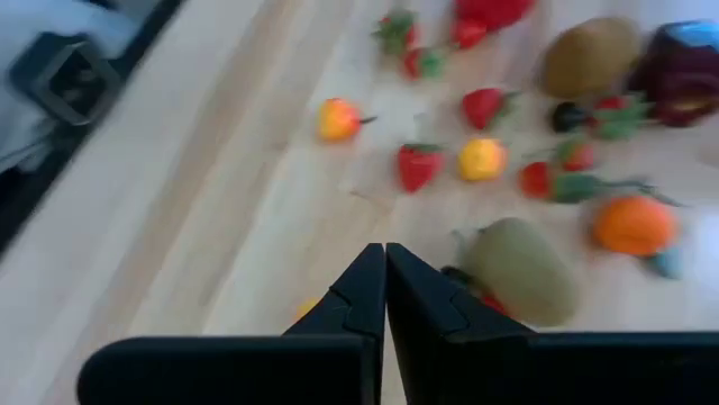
If the dark berry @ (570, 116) is handed over to where the strawberry @ (420, 162) sits, which way does it travel in the image, right or left?

left

In a pixel editor, which arrow, right or left, would you hold to drag a marker placed on the dark berry over to the strawberry @ (420, 162)?

left

